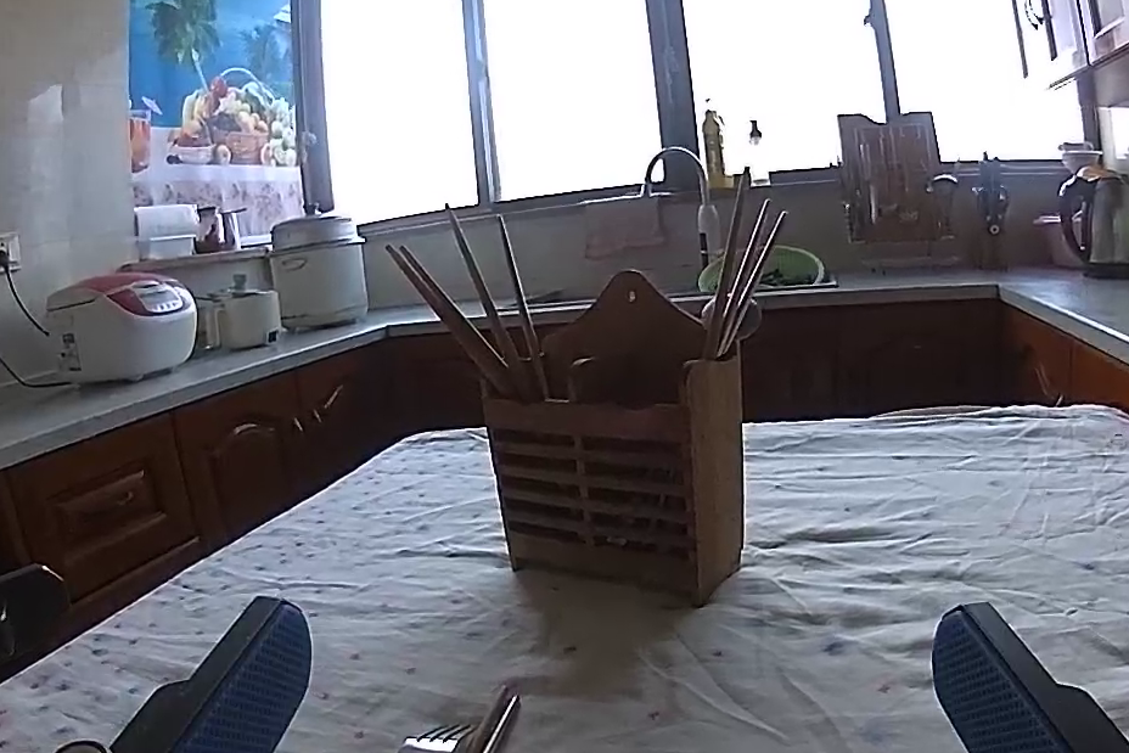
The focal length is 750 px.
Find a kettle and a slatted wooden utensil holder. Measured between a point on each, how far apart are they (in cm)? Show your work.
Kettle: pixel (1097, 201), depth ≈ 135.6 cm
Slatted wooden utensil holder: pixel (604, 487), depth ≈ 43.3 cm
Gap across the image ≈ 115.2 cm
Depth gap = 135.6 − 43.3 = 92.3 cm
Total distance = √(gap across the image² + depth gap²) = √(115.2² + 92.3²) = 147.6 cm
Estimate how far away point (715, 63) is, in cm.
218.6
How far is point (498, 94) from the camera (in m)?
2.398
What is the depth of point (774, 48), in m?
2.127
